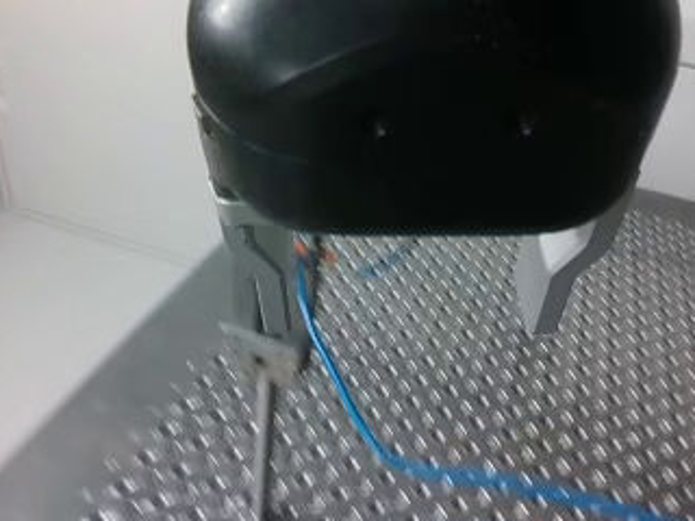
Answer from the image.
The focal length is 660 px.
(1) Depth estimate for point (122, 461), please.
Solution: 344 mm
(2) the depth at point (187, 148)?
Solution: 1481 mm
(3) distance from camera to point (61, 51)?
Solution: 1453 mm
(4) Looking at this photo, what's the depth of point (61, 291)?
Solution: 1539 mm
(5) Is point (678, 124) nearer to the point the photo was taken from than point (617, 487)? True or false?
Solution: False
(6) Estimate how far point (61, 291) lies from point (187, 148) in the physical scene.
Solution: 447 mm
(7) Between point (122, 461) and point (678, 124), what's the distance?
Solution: 1007 mm
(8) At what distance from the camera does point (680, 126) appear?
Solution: 1051 mm
